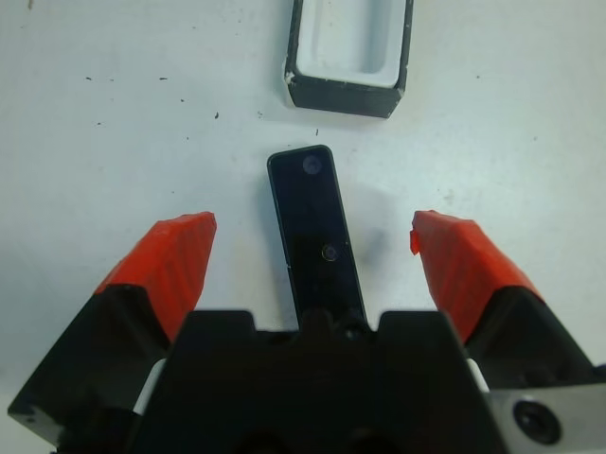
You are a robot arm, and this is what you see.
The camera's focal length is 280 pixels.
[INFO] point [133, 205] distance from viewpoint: 126mm
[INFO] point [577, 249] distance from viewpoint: 133mm
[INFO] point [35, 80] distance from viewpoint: 126mm
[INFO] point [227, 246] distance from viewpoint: 128mm
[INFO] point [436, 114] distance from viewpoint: 133mm
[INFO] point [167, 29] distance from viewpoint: 130mm
